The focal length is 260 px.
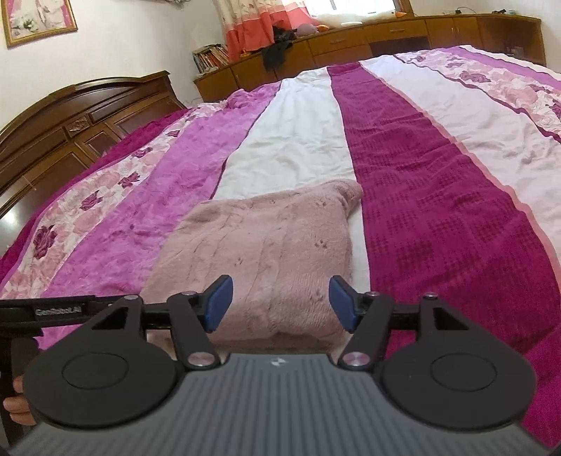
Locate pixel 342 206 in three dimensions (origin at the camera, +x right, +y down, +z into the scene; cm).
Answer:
(6.1, -1.3, 25.0)

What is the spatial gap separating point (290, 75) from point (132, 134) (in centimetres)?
152.6

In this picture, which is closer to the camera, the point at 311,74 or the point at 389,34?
the point at 311,74

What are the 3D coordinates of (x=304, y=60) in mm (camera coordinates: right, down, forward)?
(218, -1413, 2006)

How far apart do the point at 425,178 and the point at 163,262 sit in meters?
0.349

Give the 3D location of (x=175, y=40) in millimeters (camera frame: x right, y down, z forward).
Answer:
(-1033, -1786, 2009)

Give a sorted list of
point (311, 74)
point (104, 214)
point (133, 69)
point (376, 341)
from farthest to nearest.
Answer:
point (133, 69) → point (311, 74) → point (104, 214) → point (376, 341)

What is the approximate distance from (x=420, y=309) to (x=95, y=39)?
2.058 meters

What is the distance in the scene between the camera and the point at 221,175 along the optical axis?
580 mm

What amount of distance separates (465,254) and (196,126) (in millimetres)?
1115

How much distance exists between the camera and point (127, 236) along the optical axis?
51.0cm

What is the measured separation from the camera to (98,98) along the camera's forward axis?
1.154 metres

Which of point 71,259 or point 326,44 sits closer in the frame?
point 71,259

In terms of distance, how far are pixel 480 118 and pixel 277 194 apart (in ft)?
1.360

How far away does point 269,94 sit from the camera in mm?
1238

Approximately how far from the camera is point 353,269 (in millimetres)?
236

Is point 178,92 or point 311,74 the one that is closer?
point 311,74

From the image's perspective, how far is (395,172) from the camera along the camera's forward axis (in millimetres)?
366

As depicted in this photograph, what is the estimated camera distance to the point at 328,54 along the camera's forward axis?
1.940 meters

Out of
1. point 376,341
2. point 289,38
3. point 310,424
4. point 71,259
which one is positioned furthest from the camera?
point 289,38

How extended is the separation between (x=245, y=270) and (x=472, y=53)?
1.386 metres

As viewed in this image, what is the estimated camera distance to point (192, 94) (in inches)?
87.98

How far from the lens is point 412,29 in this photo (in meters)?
1.615
